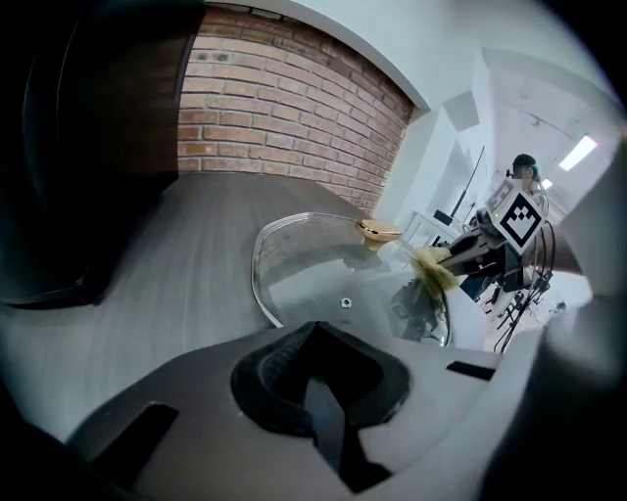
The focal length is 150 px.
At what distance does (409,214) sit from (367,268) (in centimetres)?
101.4

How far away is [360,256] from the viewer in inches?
8.95

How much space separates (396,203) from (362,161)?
370 mm

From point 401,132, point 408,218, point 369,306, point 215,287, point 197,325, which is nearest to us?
point 197,325

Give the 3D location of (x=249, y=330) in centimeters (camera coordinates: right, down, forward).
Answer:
(-5.4, 6.7, 10.8)

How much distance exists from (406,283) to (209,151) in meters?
0.707

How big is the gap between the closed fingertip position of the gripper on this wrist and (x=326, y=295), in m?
0.046

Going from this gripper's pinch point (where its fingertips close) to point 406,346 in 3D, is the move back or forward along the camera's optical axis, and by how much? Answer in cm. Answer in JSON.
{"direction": "back", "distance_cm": 5.4}

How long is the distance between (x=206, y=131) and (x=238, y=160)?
0.548 ft

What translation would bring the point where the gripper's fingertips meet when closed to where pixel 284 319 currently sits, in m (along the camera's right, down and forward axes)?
(-0.037, 0.014, 0.023)

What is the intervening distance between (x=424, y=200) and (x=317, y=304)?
122.6 centimetres

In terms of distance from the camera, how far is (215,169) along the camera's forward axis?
470 mm

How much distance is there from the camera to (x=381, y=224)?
180 millimetres

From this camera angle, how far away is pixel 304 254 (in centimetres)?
20.5

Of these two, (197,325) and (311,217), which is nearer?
(197,325)

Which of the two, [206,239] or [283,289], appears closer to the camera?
[283,289]

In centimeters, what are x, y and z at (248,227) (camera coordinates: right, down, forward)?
(-10.9, -3.6, 22.8)

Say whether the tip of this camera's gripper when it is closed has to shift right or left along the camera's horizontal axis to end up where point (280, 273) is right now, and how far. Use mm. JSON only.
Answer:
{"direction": "left", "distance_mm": 47}

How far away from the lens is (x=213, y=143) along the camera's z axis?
0.408 m

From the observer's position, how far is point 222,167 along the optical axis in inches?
18.93

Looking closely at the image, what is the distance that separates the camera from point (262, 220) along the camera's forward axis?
0.255 metres

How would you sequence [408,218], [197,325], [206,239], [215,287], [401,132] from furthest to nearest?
1. [408,218]
2. [401,132]
3. [206,239]
4. [215,287]
5. [197,325]

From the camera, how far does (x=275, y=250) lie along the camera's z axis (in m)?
0.197

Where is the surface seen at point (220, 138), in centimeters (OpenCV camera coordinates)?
(-34.4, -40.9, 41.2)

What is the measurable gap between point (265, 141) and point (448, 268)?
693 millimetres

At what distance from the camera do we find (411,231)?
1.000m

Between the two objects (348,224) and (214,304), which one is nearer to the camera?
(214,304)
